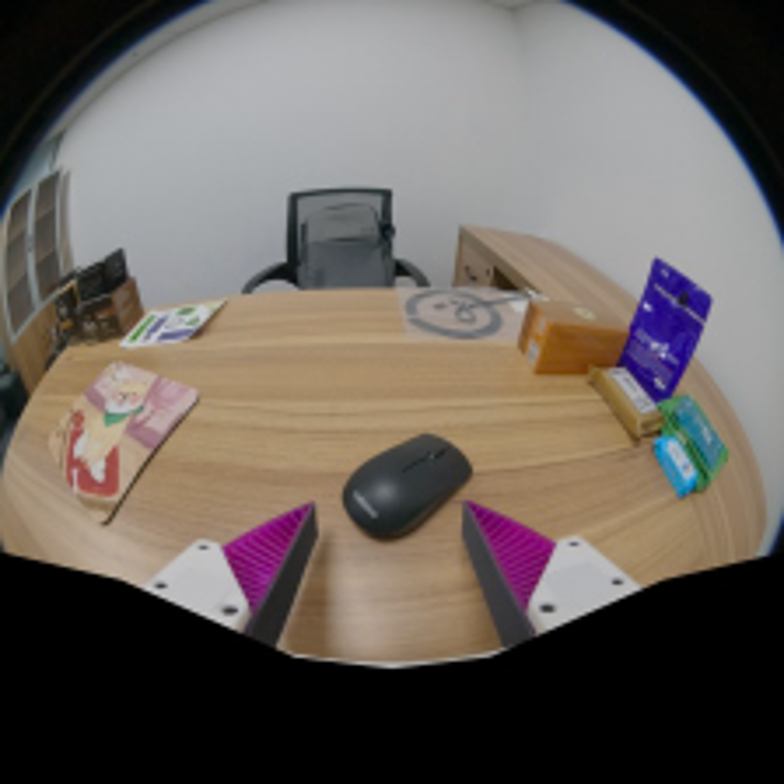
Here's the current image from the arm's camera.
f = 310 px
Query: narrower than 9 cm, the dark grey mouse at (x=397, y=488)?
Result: Yes
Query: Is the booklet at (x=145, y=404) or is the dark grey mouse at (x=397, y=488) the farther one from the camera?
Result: The booklet
